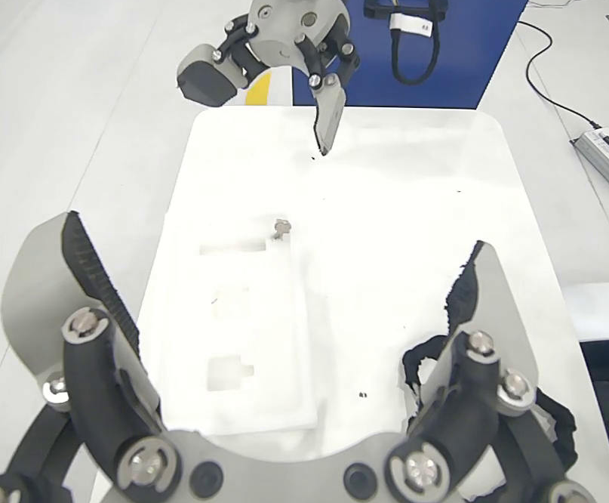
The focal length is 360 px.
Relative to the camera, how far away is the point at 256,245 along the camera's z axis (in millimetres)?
525

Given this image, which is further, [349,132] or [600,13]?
[600,13]

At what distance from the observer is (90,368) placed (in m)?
0.07

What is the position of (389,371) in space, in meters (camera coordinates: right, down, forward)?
(0.106, 0.152, 0.470)

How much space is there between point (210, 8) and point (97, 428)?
96.39 inches

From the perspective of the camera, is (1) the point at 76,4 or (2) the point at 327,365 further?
(1) the point at 76,4

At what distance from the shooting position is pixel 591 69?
172.6 cm

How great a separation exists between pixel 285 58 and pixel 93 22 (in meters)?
2.39

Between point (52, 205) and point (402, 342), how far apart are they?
1401 mm

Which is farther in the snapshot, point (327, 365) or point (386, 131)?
point (386, 131)

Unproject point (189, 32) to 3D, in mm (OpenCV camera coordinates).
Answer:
(-633, -1204, 1856)

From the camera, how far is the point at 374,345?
0.49 metres

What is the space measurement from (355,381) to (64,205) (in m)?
1.34

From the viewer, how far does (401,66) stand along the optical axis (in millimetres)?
692

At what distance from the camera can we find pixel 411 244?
0.56 metres

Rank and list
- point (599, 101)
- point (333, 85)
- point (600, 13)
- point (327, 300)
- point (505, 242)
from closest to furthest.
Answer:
point (333, 85) → point (327, 300) → point (505, 242) → point (599, 101) → point (600, 13)

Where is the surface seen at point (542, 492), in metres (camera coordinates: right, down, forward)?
(0.043, 0.043, 0.066)

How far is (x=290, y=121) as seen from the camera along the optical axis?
0.69 m

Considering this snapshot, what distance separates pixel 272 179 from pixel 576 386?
1.707 feet

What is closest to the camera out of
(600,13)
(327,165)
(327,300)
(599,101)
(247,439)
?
(247,439)

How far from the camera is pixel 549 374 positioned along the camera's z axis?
0.47 meters

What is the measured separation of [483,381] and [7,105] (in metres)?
2.24

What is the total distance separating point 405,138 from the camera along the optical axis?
669 mm
